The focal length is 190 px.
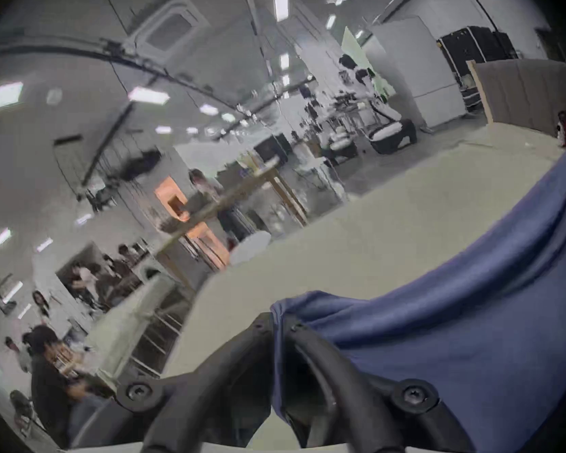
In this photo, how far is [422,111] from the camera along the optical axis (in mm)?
2041

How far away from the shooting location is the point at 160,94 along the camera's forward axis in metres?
2.952

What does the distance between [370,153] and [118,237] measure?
24.743 feet

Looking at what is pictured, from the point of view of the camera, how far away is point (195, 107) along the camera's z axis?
579.8 centimetres

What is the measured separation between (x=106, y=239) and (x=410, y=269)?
7449 millimetres

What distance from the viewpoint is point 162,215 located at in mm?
6675

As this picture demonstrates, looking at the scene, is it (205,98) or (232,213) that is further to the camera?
(205,98)

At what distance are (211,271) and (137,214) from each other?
214.36 inches

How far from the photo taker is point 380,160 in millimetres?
2394

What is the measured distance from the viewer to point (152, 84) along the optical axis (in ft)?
8.763

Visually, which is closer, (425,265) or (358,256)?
(425,265)

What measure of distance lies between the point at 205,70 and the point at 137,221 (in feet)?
19.685

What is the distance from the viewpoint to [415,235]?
46.1 centimetres

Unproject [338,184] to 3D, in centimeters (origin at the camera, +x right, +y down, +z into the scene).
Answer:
(76.4, -58.4, 257.5)

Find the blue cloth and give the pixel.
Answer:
(442, 324)

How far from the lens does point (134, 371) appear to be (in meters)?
0.858

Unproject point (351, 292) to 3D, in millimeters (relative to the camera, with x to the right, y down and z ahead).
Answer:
(173, 162, 447)

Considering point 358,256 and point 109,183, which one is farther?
point 109,183
